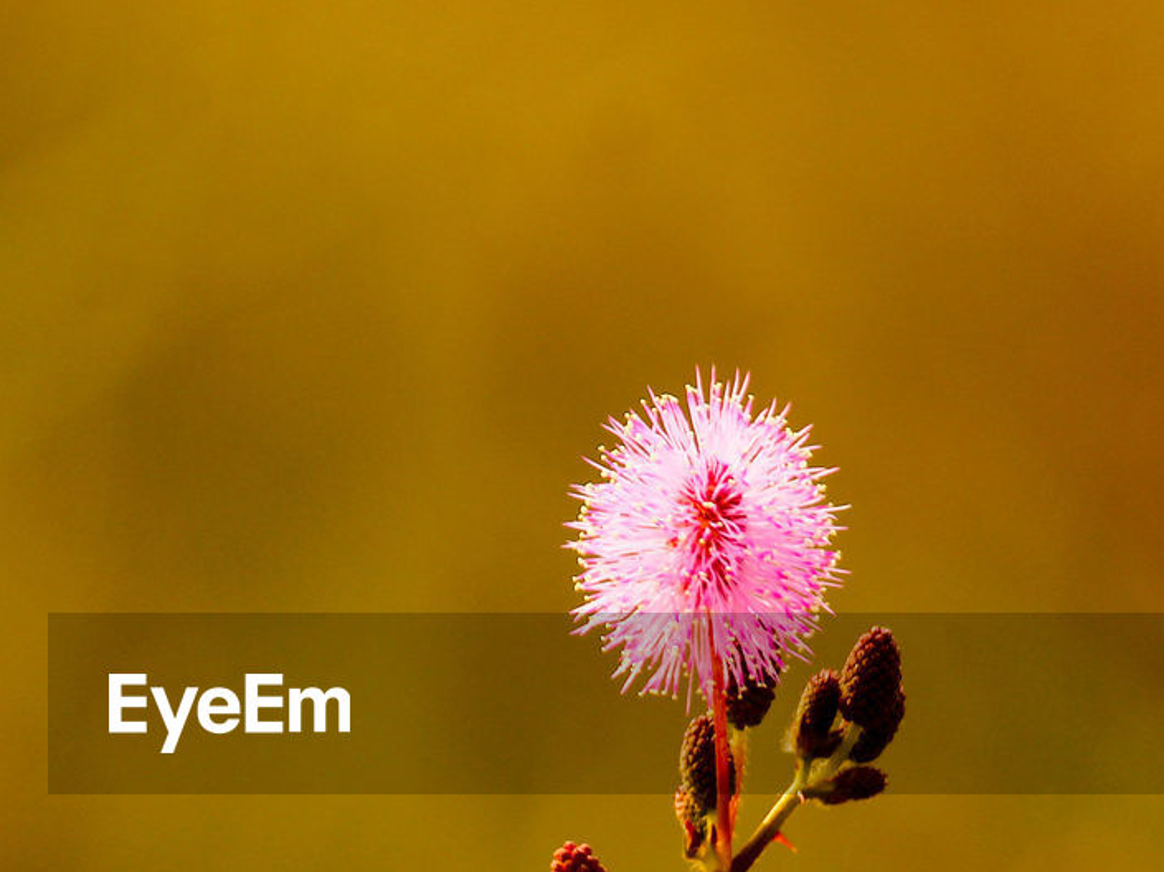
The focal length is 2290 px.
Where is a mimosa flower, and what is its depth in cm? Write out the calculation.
Position in the image: (705, 542)
Opposite edges: (705, 699), (735, 379)
Size in pixels = sqrt((735 - 705)^2 + (699 - 379)^2) = 321 px
True size ≈ 2.3 cm
Depth = focal length * true size / size in pixels = 2290 * 2.3 / 321 = 16.4 cm
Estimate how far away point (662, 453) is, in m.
0.168
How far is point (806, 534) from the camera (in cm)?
16.3
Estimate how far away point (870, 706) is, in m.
0.148
